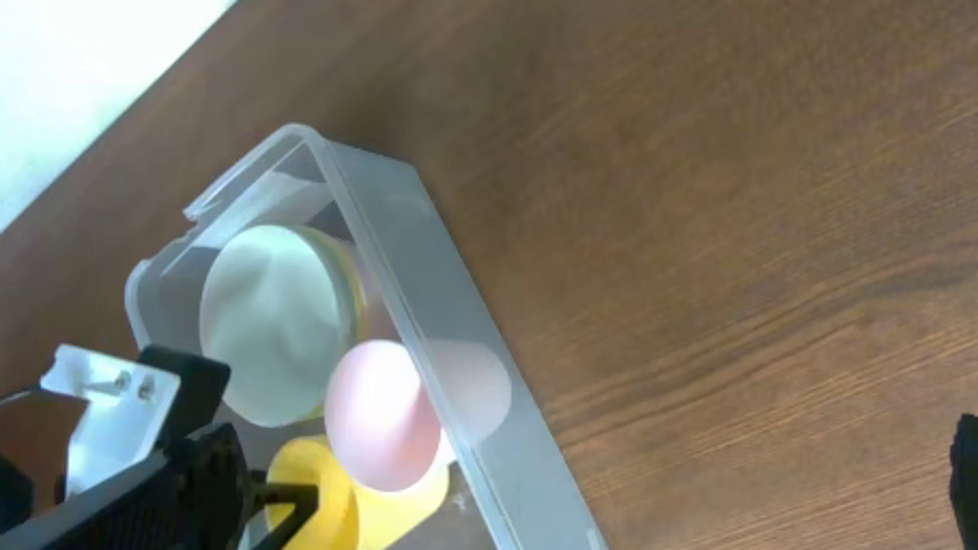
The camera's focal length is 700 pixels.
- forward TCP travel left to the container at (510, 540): 15.2 cm
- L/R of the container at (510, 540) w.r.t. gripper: left
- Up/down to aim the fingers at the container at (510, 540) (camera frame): down
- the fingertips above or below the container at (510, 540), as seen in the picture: above
